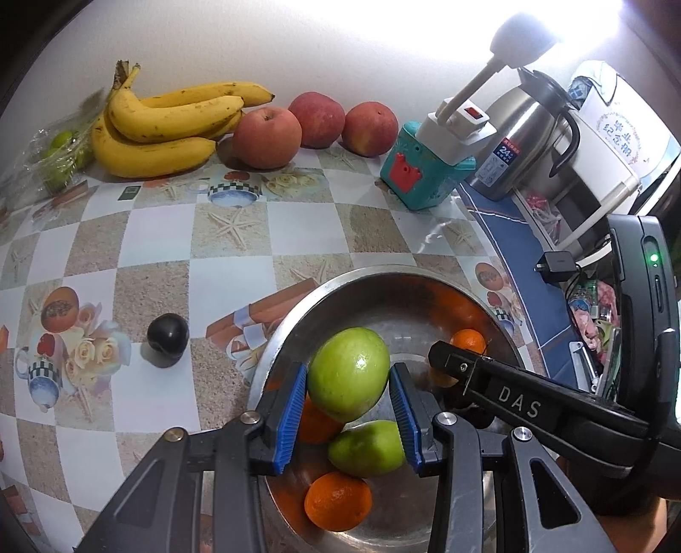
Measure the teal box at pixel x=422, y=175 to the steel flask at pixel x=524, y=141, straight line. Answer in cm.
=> 25.8 cm
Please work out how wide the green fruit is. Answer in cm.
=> 3.7 cm
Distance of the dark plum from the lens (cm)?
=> 13.0 cm
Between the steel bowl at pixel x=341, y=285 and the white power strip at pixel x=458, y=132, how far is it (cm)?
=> 17.3 cm
